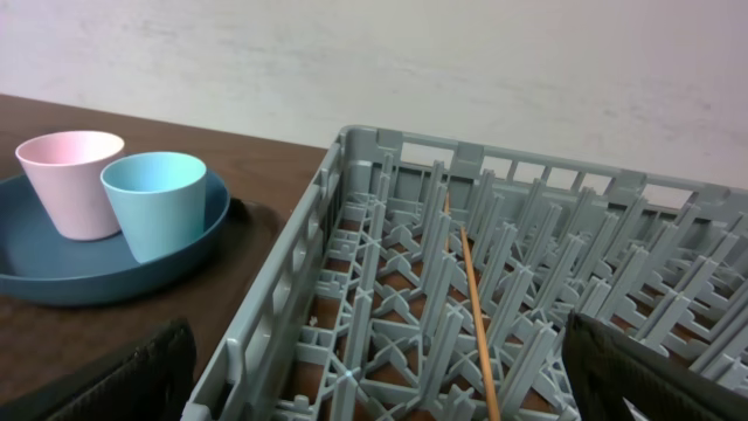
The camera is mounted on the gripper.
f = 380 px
Vector, fingertips to the light blue cup, camera axes x right, y up, z backward, centimeters.
Answer: (-19.2, 6.0, -24.1)
